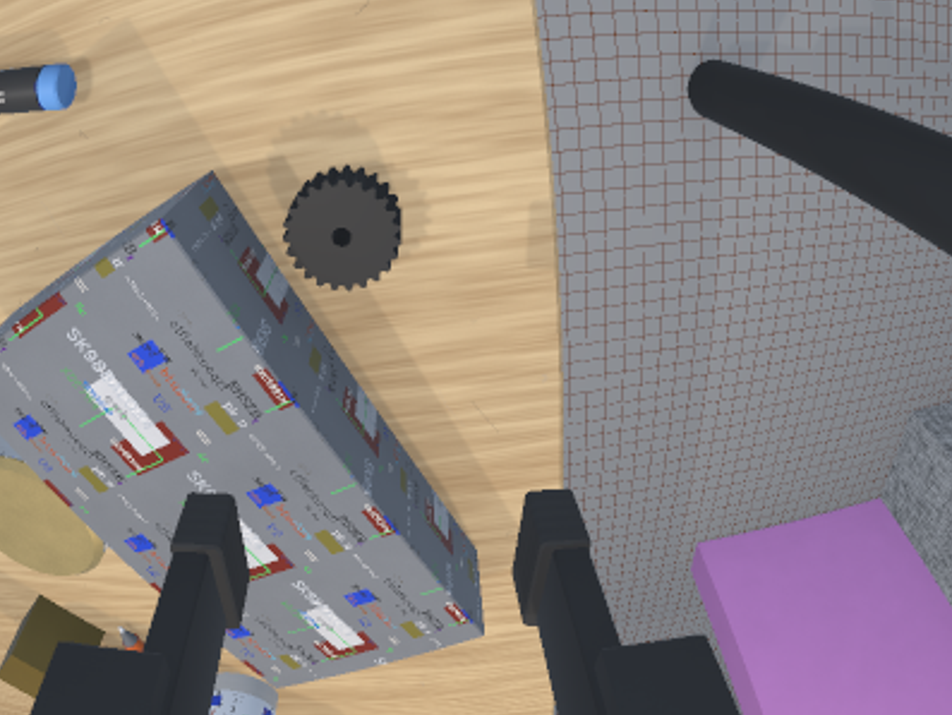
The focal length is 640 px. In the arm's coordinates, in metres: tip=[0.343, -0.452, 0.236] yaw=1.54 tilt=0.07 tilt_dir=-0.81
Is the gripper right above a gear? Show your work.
Gear: pixel (344, 209)
Going straight down, the gripper lands at: (395, 251)
Offset right in the picture ~ -0.018 m
Offset up in the picture ~ 0.022 m
Picture right, in the arm's axes = (cos(yaw), sin(yaw)) = (cos(1.54), sin(1.54)) = (0.031, 1.000)
Picture up, in the arm's axes = (-sin(yaw), cos(yaw)) = (-1.000, 0.031)
Move = offset right * picture right + offset up * picture up = -0.018 * (0.031, 1.000) + 0.022 * (-1.000, 0.031) = (-0.023, -0.017) m
New position = tip + move = (0.343, -0.452) + (-0.023, -0.017) = (0.320, -0.469) m
Length of the move = sqrt((-0.023)**2 + (-0.017)**2) = 0.029 m
Lined up (within 0.02 m)? 0.029 >= 0.02, so no
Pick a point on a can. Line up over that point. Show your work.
Can: pixel (27, 514)
Going straight down, the gripper lands at: (395, 251)
Offset right in the picture ~ -0.181 m
Offset up in the picture ~ -0.123 m
Picture right, in the arm's axes = (cos(yaw), sin(yaw)) = (cos(1.54), sin(1.54)) = (0.031, 1.000)
Picture up, in the arm's axes = (-sin(yaw), cos(yaw)) = (-1.000, 0.031)
Move = offset right * picture right + offset up * picture up = -0.181 * (0.031, 1.000) + (-0.123) * (-1.000, 0.031) = (0.117, -0.185) m
New position = tip + move = (0.343, -0.452) + (0.117, -0.185) = (0.460, -0.637) m
Length of the move = sqrt(0.117**2 + (-0.185)**2) = 0.219 m
Lined up before the move (within 0.02 m)? 0.219 >= 0.02, so no
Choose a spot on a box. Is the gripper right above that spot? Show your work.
Box: pixel (240, 416)
Going straight down, the gripper lands at: (395, 251)
Offset right in the picture ~ -0.051 m
Offset up in the picture ~ -0.038 m
Picture right, in the arm's axes = (cos(yaw), sin(yaw)) = (cos(1.54), sin(1.54)) = (0.031, 1.000)
Picture up, in the arm's axes = (-sin(yaw), cos(yaw)) = (-1.000, 0.031)
Move = offset right * picture right + offset up * picture up = -0.051 * (0.031, 1.000) + (-0.038) * (-1.000, 0.031) = (0.036, -0.052) m
New position = tip + move = (0.343, -0.452) + (0.036, -0.052) = (0.379, -0.504) m
Length of the move = sqrt(0.036**2 + (-0.052)**2) = 0.063 m
Lined up (within 0.02 m)? 0.063 >= 0.02, so no
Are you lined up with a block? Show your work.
Block: pixel (41, 641)
Going straight down, the gripper lands at: (395, 251)
Offset right in the picture ~ -0.228 m
Offset up in the picture ~ -0.252 m
Picture right, in the arm's axes = (cos(yaw), sin(yaw)) = (cos(1.54), sin(1.54)) = (0.031, 1.000)
Picture up, in the arm's axes = (-sin(yaw), cos(yaw)) = (-1.000, 0.031)
Move = offset right * picture right + offset up * picture up = -0.228 * (0.031, 1.000) + (-0.252) * (-1.000, 0.031) = (0.245, -0.236) m
New position = tip + move = (0.343, -0.452) + (0.245, -0.236) = (0.588, -0.688) m
Length of the move = sqrt(0.245**2 + (-0.236)**2) = 0.340 m
Lined up (within 0.02 m)? 0.340 >= 0.02, so no
